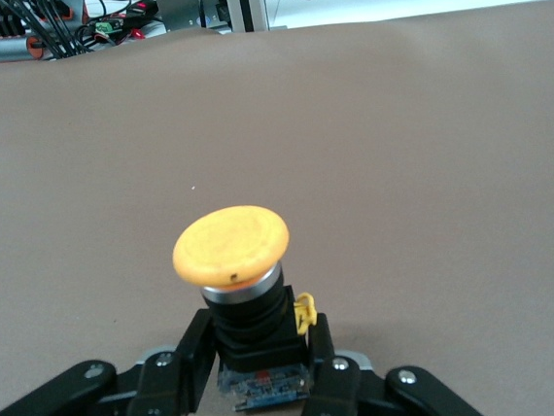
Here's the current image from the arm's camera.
Looking at this photo, what's the depth of the spot at pixel [241, 128]? Measure in m.
=> 0.318 meters
Looking at this photo, what's the depth of the spot at pixel [75, 38]? Measure in m.
=> 0.548 meters
Looking at this photo, what's the depth of the spot at pixel [357, 384]? Measure in m.
=> 0.109 meters
Looking at this photo, what's the depth of the spot at pixel [270, 281]? Measure in m.
=> 0.120 meters
